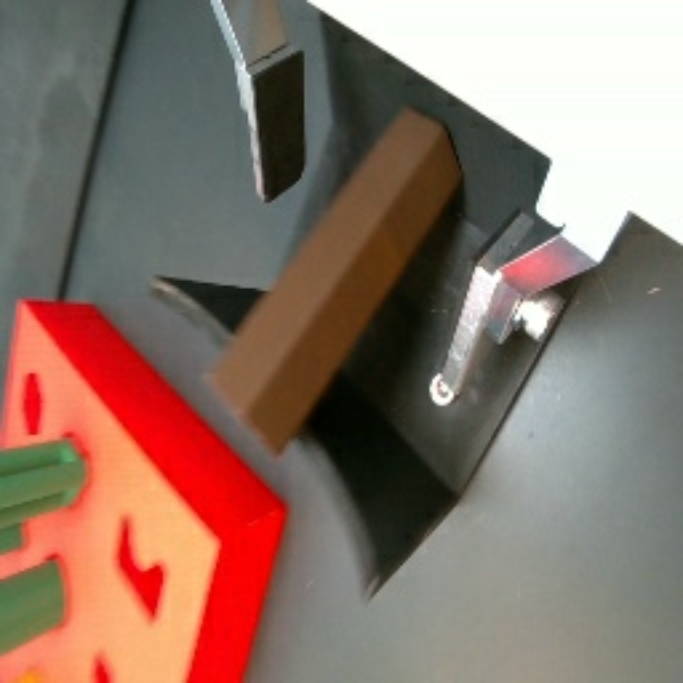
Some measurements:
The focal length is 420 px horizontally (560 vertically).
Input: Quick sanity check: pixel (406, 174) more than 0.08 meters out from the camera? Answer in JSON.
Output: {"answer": true}
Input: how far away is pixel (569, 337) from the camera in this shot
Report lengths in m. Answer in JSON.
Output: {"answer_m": 0.151}
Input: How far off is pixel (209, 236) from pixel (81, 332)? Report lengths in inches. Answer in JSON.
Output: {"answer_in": 4.6}
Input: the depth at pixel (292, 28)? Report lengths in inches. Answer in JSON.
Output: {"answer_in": 8.7}
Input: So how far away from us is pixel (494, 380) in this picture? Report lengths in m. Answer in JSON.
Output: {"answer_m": 0.158}
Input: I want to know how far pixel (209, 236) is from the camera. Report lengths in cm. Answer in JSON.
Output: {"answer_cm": 25.9}
